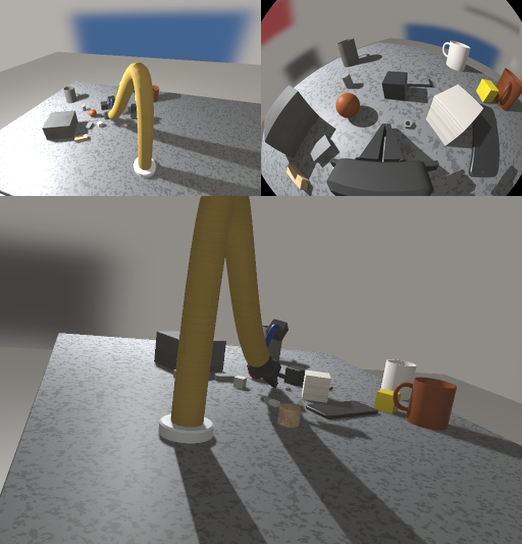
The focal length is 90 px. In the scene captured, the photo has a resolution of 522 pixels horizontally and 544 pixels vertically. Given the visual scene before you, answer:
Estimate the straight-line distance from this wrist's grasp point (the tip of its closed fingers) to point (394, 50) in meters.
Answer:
0.383

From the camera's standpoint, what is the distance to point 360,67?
31.7 centimetres

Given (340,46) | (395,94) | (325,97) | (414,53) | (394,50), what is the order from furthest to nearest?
(394,50)
(414,53)
(340,46)
(325,97)
(395,94)

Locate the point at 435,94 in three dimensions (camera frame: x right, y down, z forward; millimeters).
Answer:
(98, -9, 193)

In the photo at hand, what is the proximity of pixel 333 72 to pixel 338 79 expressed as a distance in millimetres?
82

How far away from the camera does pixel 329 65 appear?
392 millimetres

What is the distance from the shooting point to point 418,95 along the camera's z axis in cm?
19.4

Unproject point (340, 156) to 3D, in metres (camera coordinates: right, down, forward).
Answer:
(-0.083, 0.094, 0.115)

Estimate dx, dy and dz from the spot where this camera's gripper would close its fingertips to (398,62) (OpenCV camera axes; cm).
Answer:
(3.3, -16.9, 16.8)

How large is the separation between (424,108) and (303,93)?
0.422 metres

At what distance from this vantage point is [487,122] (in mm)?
115

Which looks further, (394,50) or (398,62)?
(394,50)

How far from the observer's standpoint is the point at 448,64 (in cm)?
27.5

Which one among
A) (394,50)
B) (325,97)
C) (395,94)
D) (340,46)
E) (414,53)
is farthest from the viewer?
(394,50)

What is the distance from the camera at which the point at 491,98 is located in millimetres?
144

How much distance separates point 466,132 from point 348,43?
413mm

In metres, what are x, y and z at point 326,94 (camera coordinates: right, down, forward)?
(-0.189, -0.010, 0.228)

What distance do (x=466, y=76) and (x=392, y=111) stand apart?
0.275 m

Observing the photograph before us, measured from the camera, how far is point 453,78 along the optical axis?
0.231 metres

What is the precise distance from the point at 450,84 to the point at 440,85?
1.44 inches

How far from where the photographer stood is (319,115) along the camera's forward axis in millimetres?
176

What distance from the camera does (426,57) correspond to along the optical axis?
33.8 centimetres

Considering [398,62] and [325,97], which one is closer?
[325,97]

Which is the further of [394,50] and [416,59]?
[394,50]

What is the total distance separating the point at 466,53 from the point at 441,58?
0.133 m

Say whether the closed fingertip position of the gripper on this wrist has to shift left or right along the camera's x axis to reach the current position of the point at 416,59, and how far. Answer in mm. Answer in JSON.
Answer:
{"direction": "right", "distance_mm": 102}
